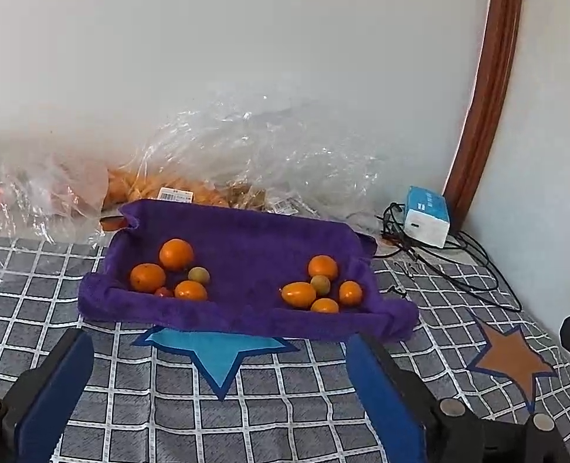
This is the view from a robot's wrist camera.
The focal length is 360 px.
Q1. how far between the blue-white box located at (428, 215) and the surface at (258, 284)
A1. 14.6 in

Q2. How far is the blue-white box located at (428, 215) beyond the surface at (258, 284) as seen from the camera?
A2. 7.3 in

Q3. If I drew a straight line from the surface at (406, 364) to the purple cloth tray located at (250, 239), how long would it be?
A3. 11.2 in

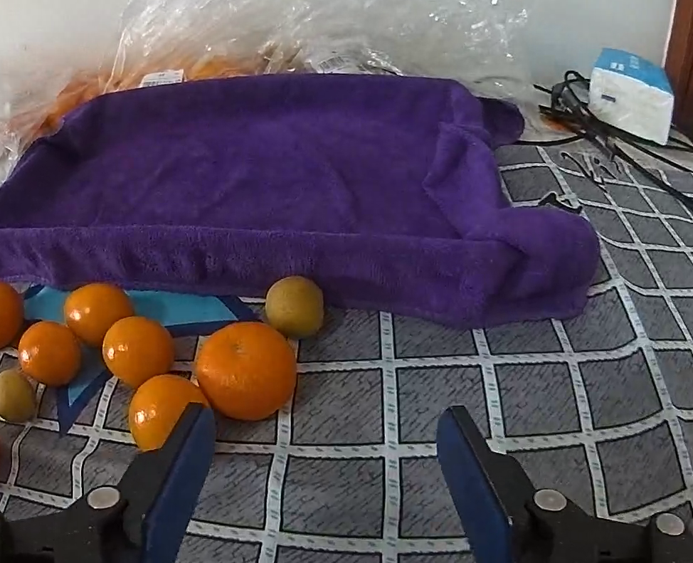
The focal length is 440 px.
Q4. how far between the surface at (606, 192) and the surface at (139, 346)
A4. 12.1 in

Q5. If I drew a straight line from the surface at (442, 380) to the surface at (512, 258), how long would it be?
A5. 2.4 in

